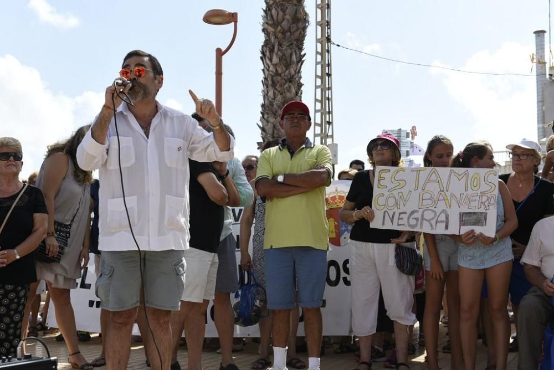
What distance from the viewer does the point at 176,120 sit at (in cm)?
450

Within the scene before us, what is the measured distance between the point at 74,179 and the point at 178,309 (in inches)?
101

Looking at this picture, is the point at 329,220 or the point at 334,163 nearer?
the point at 329,220

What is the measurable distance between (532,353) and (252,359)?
281cm

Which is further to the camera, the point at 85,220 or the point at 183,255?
the point at 85,220

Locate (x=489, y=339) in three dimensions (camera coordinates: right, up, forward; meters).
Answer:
(1.90, -1.39, 5.96)

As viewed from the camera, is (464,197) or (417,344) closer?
(464,197)

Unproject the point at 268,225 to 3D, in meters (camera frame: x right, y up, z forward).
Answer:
(-0.08, -0.35, 5.81)

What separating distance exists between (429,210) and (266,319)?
2.05 m

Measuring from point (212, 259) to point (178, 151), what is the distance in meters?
1.52

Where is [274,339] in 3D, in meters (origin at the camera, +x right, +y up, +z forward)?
(-0.02, -1.32, 5.65)

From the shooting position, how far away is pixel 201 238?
217 inches

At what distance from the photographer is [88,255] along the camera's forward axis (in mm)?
6613

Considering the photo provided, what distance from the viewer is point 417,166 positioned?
20.0ft

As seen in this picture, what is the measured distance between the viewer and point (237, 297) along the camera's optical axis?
23.9ft

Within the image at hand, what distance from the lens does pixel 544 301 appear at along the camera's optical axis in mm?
5316

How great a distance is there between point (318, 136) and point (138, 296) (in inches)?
765

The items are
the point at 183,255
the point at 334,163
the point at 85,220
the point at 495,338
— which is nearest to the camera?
the point at 183,255

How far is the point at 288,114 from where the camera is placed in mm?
6000

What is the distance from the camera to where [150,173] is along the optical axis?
4215 millimetres

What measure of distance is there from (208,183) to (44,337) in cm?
453

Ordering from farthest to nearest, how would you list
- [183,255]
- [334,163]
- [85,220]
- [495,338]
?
[334,163] → [85,220] → [495,338] → [183,255]

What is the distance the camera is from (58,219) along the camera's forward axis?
6344mm
